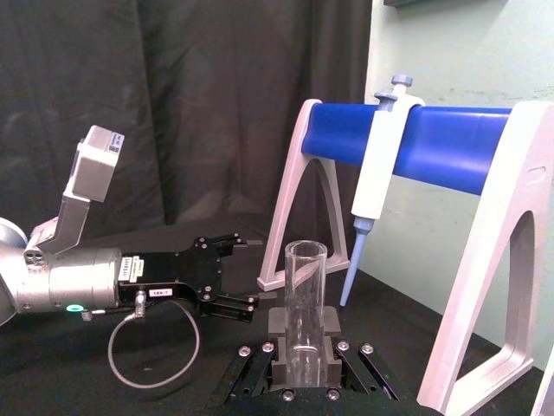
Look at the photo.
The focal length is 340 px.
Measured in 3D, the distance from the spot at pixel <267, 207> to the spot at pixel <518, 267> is sixty-three centimetres.
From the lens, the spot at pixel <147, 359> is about thirty-eight centimetres away.
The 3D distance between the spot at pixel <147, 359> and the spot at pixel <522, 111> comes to forty-two centimetres.
